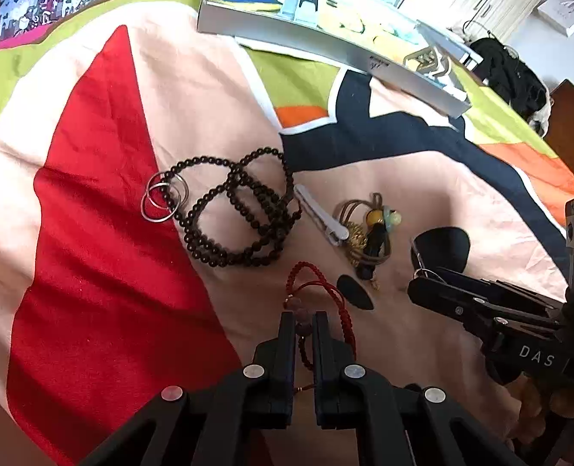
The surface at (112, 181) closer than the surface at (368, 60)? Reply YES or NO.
YES

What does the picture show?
A black gripper is over a multicoloured cloth scattered with cords, rings and other small items, with a pale tray at the top.

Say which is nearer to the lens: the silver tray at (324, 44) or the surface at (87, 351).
the surface at (87, 351)

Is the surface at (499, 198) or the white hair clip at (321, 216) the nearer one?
Pretty sure it's the white hair clip at (321, 216).

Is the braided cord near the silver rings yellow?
No, the braided cord near the silver rings is black.

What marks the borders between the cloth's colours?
Black-and-white speckled edging

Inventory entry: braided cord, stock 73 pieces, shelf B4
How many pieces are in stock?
73 pieces

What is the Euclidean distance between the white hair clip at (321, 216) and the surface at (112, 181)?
It comes to 0.153 metres.

